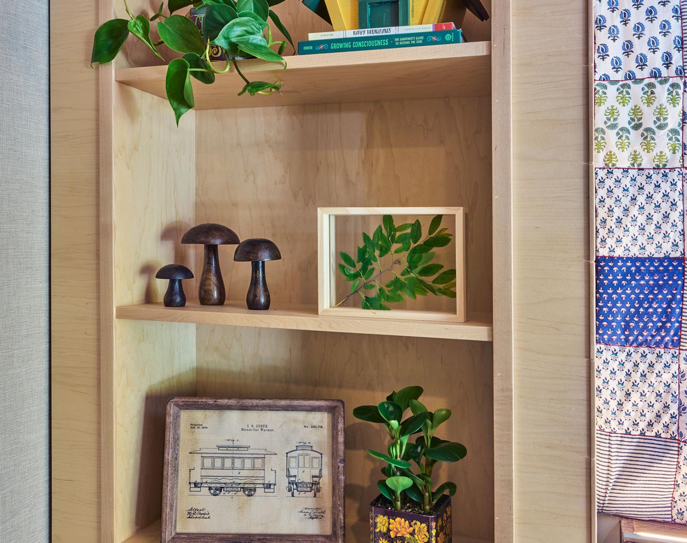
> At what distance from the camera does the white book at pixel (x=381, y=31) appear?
~44.0 inches
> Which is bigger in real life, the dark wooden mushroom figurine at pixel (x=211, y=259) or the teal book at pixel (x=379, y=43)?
the teal book
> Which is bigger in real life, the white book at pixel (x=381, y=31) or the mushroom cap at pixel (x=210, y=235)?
the white book
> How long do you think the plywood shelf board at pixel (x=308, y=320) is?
~20.7 inches
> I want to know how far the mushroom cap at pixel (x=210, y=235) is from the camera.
~49.9 inches
